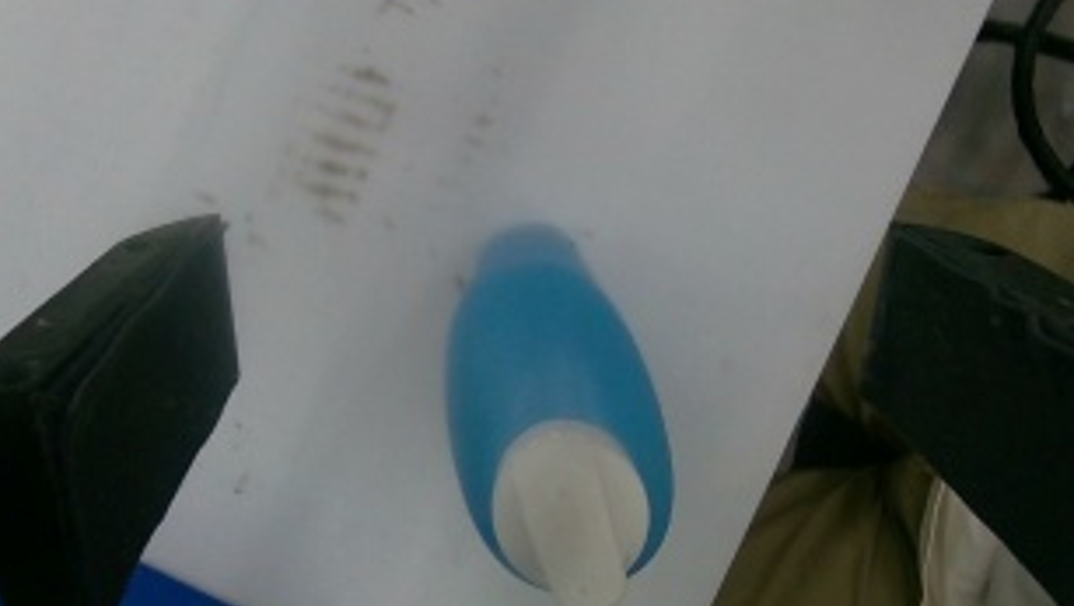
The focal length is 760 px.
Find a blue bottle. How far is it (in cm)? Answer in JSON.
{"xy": [561, 457], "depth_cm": 15.9}
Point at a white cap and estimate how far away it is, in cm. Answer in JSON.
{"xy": [571, 516], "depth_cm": 15.2}
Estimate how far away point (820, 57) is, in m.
0.335
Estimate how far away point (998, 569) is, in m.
0.413
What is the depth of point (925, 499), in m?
0.452
